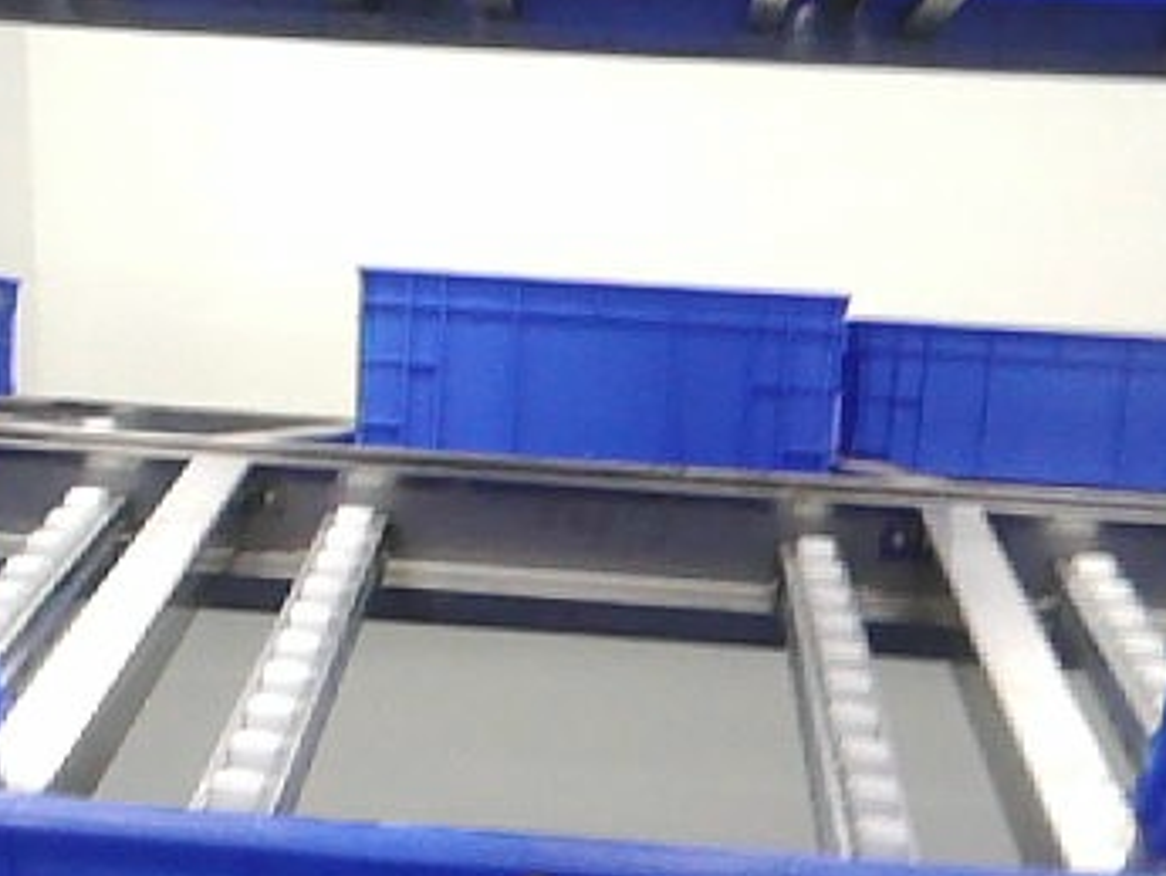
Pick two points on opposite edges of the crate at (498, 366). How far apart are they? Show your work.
Physical size ≈ 37.5 cm
Edge pixels: (361, 357), (837, 385)
Size in the image = √((837 - 361)² + (385 - 357)²) = 477 px
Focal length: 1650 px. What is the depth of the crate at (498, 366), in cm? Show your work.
Depth = focal length · physical size / size in the image = 1650 · 37.5 / 477 = 129.7 cm
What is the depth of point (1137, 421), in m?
1.537
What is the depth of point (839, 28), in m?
1.676
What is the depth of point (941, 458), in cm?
155.0
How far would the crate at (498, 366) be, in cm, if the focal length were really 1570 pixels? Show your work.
Depth = focal length · physical size / size in the image = 1570 · 37.5 / 477 = 123.4 cm
